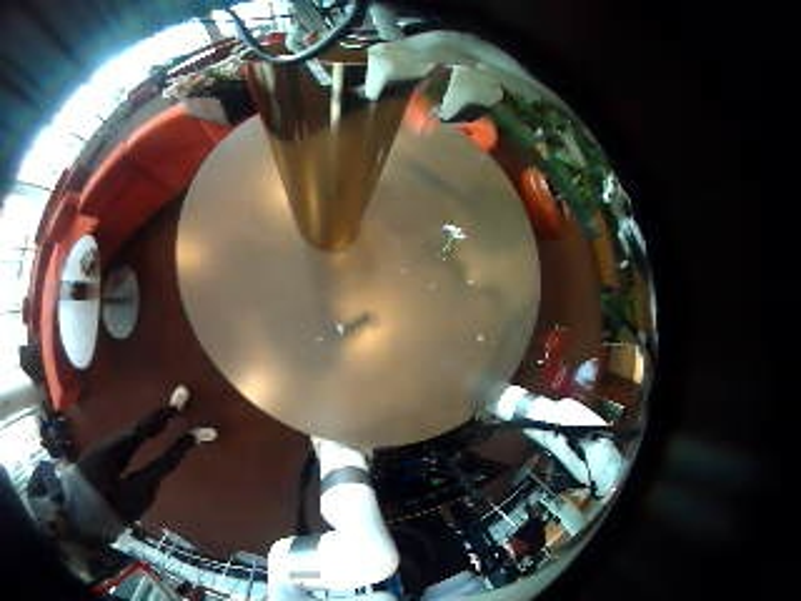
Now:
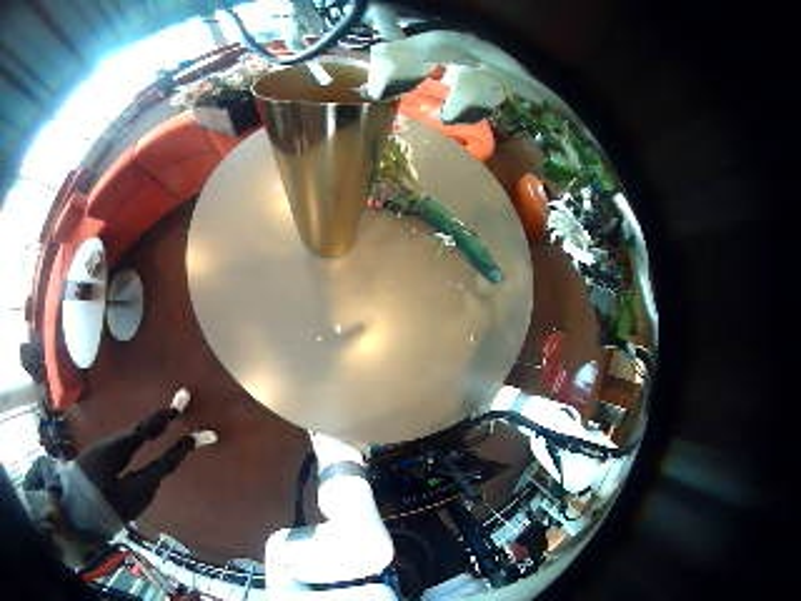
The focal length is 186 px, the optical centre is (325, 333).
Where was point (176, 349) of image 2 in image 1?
[173, 346]
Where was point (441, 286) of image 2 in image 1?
[447, 282]
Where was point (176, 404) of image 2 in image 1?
[175, 402]
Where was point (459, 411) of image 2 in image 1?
[464, 412]
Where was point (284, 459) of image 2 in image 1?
[284, 455]
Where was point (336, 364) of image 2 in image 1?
[337, 363]
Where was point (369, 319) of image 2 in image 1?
[372, 316]
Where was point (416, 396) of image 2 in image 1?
[420, 396]
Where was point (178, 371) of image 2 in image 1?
[177, 369]
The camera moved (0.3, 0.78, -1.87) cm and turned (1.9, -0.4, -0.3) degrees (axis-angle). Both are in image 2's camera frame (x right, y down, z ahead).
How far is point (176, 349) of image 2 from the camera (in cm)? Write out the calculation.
In image 1: (173, 346)
Lens distortion: too large to triangulate
Estimated depth ≈ 114.3 cm
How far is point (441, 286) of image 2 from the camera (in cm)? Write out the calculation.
In image 1: (447, 282)
Lens distortion: too large to triangulate
Estimated depth ≈ 33.8 cm
